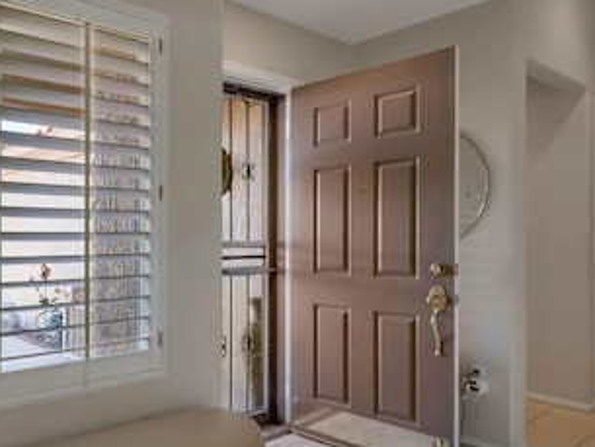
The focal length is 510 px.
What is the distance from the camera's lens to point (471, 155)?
10.7 feet

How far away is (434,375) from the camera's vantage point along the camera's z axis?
8.86 feet

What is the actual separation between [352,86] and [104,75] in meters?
1.67

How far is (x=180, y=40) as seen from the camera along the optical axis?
75.0 inches

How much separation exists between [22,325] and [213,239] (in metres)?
0.80

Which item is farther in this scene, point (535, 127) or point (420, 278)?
point (535, 127)

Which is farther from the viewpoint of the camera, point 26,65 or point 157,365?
point 157,365

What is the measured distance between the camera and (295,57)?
3.32m

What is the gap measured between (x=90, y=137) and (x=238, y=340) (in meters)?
1.96

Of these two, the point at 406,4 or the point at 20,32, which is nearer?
the point at 20,32

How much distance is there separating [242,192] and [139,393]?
5.89 ft

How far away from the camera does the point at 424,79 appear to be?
2765 mm

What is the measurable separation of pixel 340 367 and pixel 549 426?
1.55 metres

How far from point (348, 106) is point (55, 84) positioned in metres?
1.85

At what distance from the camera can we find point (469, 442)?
3266 millimetres

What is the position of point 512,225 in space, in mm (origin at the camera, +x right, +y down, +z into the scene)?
(1118, 19, 3148)

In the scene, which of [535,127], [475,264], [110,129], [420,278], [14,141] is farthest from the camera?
[535,127]

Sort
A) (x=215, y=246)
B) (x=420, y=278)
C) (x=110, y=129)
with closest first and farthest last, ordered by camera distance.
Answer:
(x=110, y=129) < (x=215, y=246) < (x=420, y=278)

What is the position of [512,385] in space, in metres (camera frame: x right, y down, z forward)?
(1.12, 0.90, 3.12)

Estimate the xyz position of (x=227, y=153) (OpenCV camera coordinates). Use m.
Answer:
(-0.47, -0.44, 3.20)

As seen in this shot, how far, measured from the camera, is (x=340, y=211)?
308 cm

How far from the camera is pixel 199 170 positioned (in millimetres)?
1946

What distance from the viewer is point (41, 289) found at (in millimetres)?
1475
